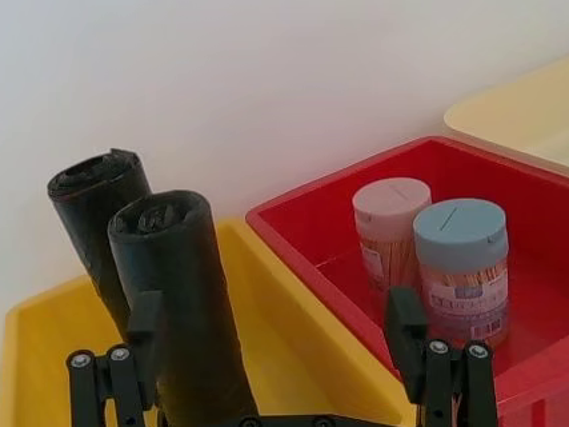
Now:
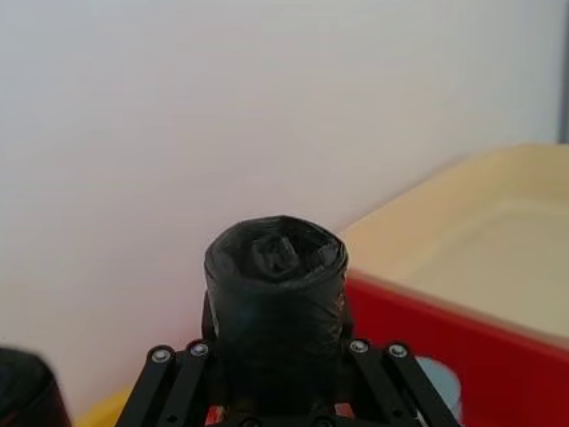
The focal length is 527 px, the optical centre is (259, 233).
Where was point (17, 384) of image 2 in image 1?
[111, 164]
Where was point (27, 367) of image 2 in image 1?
[121, 157]
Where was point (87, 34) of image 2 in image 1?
out of view
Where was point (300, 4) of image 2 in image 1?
out of view
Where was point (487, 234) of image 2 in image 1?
out of view
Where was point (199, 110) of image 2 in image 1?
out of view
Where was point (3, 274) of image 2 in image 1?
[133, 109]
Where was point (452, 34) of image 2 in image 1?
out of view
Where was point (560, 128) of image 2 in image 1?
out of view
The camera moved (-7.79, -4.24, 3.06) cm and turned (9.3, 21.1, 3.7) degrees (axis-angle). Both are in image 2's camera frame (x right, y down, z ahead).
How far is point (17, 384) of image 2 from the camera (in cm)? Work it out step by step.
In image 1: (111, 164)
Lens distortion: small
With the camera's turn undone = (111, 164) rotated by (-9.3, -21.1, -3.7) degrees = (-135, 264)
Shift in x = -135 - 17 = -152 px
Pixels from centre = -135 - 259 = -394 px
Depth = (focal length * move right - pixels from centre * move ahead) / shift = (527 * (-7.79) - (-394) * 3.06) / (-152) = (-4105.33 - (-1205.64)) / (-152) = -2899.69 / (-152) = 19.1 cm
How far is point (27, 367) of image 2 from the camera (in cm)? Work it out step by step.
In image 1: (121, 157)
Lens distortion: small
With the camera's turn undone = (121, 157) rotated by (-9.3, -21.1, -3.7) degrees = (-121, 256)
Shift in x = -121 - 27 = -148 px
Pixels from centre = -121 - 259 = -380 px
Depth = (focal length * move right - pixels from centre * move ahead) / shift = (527 * (-7.79) - (-380) * 3.06) / (-148) = (-4105.33 - (-1162.8)) / (-148) = -2942.53 / (-148) = 19.9 cm
